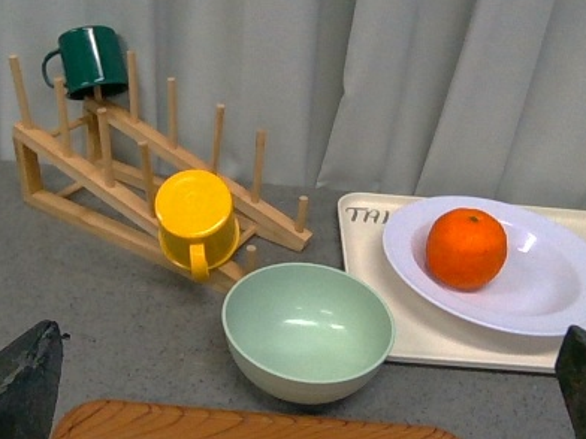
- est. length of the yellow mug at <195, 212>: 4 inches
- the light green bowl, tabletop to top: 2 inches
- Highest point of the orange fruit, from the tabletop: 3 inches
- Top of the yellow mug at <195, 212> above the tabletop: 5 inches
